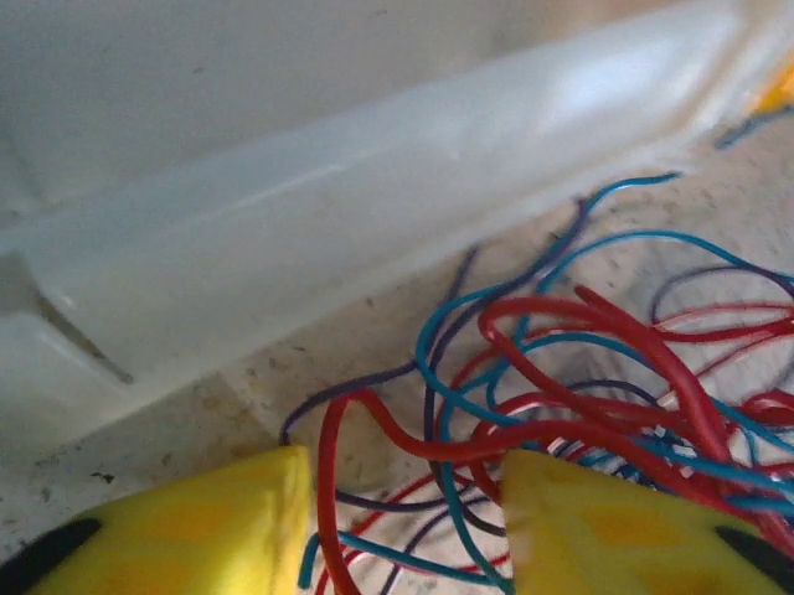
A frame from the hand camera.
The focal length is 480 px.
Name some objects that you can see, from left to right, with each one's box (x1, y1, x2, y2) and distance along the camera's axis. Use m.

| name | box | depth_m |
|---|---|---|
| white plastic container | [0, 0, 794, 449] | 0.041 |
| blue wire | [298, 532, 493, 589] | 0.092 |
| purple wire | [380, 496, 490, 595] | 0.109 |
| blue wire | [486, 332, 650, 410] | 0.116 |
| blue wire | [536, 229, 794, 295] | 0.127 |
| purple wire | [567, 379, 660, 407] | 0.124 |
| purple wire | [649, 264, 794, 388] | 0.129 |
| blue wire | [715, 105, 794, 150] | 0.135 |

